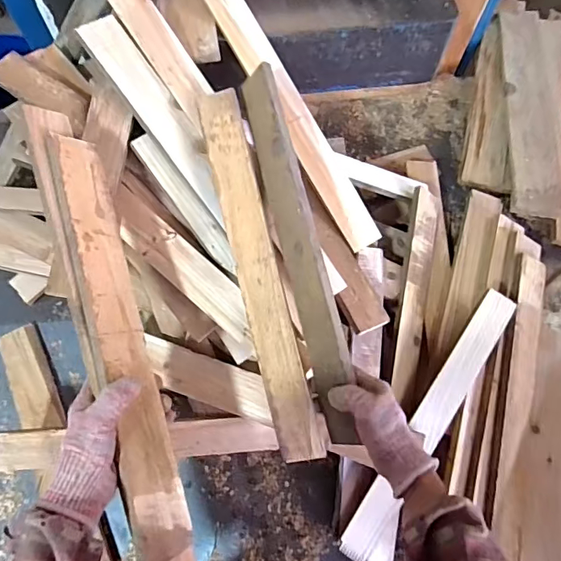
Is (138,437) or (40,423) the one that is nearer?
(138,437)

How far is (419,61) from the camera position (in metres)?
0.732

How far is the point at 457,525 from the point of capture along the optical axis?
0.418m

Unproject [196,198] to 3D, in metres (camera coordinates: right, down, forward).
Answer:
(-0.119, -0.115, 0.628)

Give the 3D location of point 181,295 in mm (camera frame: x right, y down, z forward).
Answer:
(-143, 21, 636)

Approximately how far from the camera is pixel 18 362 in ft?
2.325

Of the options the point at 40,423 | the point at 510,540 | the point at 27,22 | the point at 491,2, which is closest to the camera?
the point at 510,540

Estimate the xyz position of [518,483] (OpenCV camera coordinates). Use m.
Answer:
(0.319, 0.274, 0.623)

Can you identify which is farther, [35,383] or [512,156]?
[512,156]

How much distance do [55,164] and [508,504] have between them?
2.333 feet

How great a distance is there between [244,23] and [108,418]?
556mm

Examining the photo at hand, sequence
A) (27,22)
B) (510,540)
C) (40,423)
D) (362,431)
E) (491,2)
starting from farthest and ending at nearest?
(491,2) > (27,22) > (40,423) > (510,540) > (362,431)

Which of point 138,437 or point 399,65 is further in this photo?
point 399,65

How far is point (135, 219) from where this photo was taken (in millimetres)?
612

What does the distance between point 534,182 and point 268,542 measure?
737mm

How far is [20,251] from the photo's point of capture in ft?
2.392

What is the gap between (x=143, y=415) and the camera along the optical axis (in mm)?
483

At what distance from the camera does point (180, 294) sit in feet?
2.086

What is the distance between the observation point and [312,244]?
0.547 m

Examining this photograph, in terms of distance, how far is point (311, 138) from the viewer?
0.665 m

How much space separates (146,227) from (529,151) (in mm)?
682

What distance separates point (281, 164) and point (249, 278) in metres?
0.150

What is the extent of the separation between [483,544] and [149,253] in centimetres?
50.1
